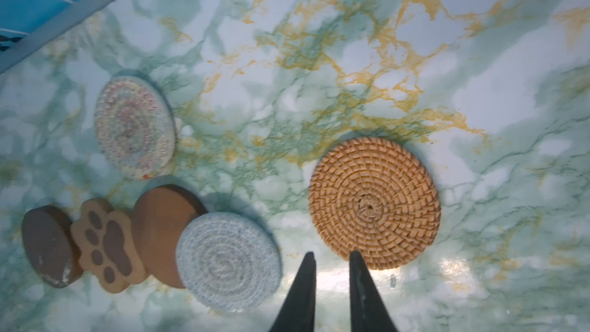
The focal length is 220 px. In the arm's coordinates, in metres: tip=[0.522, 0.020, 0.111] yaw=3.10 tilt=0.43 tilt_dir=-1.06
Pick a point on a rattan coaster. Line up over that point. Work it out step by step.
Rattan coaster: at (373, 193)
Where the gripper would land: (352, 194)
Offset right in the picture ≈ 0.017 m
Offset up in the picture ≈ 0.002 m
Picture right, in the arm's axes = (cos(yaw), sin(yaw)) = (cos(3.10), sin(3.10)) = (-0.999, 0.042)
Picture up, in the arm's axes = (-sin(yaw), cos(yaw)) = (-0.042, -0.999)
Move = offset right × picture right + offset up × picture up = 0.017 × (-0.999, 0.042) + 0.002 × (-0.042, -0.999) = (-0.017, -0.001) m
New position = tip + move = (0.522, 0.020) + (-0.017, -0.001) = (0.505, 0.019) m
Distance to move = √((-0.017)² + (-0.001)²) = 0.017 m
Lined up before the move (within 0.02 m)? 0.017 < 0.02, so yes
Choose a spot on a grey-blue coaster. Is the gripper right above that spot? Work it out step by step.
Grey-blue coaster: at (227, 254)
Where the gripper would land: (352, 194)
Offset right in the picture ≈ -0.121 m
Offset up in the picture ≈ -0.066 m
Picture right, in the arm's axes = (cos(yaw), sin(yaw)) = (cos(3.10), sin(3.10)) = (-0.999, 0.042)
Picture up, in the arm's axes = (-sin(yaw), cos(yaw)) = (-0.042, -0.999)
Move = offset right × picture right + offset up × picture up = -0.121 × (-0.999, 0.042) + (-0.066) × (-0.042, -0.999) = (0.124, 0.061) m
New position = tip + move = (0.522, 0.020) + (0.124, 0.061) = (0.646, 0.081) m
Distance to move = √(0.124² + 0.061²) = 0.138 m
Lined up (within 0.02 m)? 0.138 ≥ 0.02, so no
